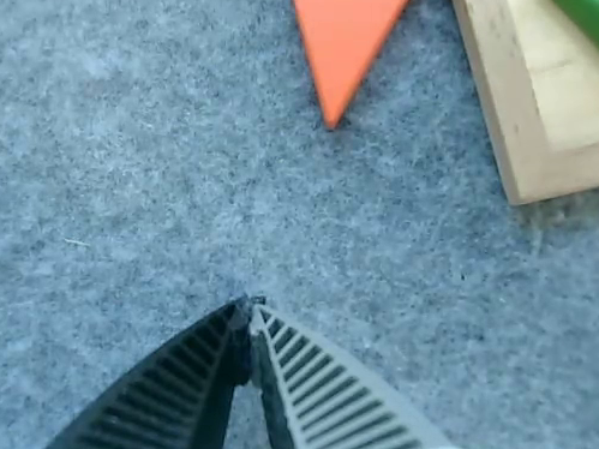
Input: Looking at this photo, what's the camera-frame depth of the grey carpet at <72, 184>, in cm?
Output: 13.9 centimetres.
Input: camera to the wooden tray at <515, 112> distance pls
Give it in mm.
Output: 125 millimetres.
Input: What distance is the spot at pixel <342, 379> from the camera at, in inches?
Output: 3.8 inches.
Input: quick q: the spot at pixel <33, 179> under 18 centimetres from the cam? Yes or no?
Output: Yes.
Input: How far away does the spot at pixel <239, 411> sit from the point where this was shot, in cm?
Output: 12.9 centimetres.
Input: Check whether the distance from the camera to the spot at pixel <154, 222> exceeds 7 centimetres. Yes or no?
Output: Yes.
